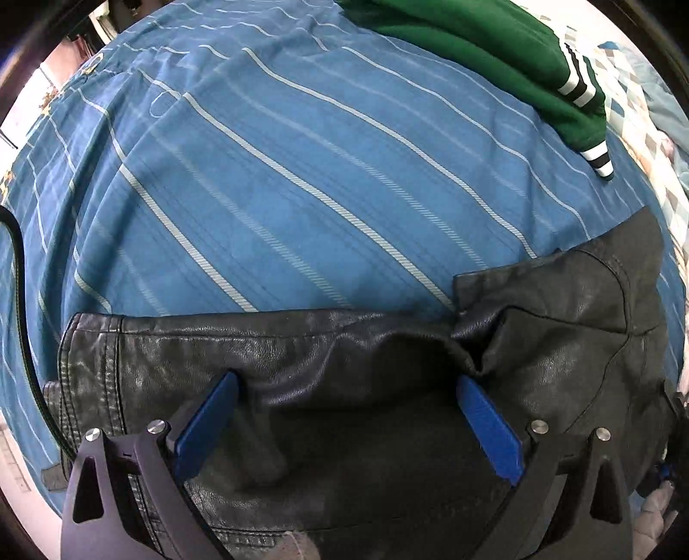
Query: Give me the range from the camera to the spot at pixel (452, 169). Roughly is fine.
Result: The spot at pixel (452, 169) sits about 0.14 m away.
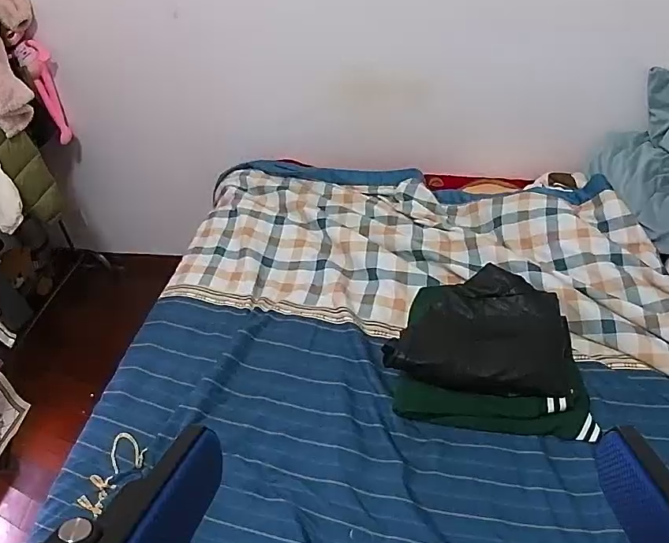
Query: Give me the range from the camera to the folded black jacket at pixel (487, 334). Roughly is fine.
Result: The folded black jacket at pixel (487, 334) sits about 0.77 m away.
